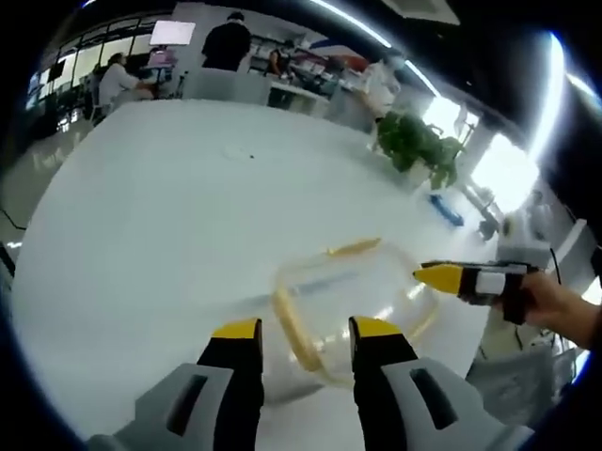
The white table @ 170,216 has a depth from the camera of 22.1 centimeters.
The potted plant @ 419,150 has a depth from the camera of 56.6 centimeters.
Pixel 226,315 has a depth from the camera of 16.9 centimeters.
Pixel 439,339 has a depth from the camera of 22.1 centimeters.
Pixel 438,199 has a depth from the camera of 67.2 centimeters.
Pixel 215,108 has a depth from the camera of 61.8 centimeters.
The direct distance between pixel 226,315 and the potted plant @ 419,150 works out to 69.8 centimeters.
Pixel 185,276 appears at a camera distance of 17.8 centimeters.
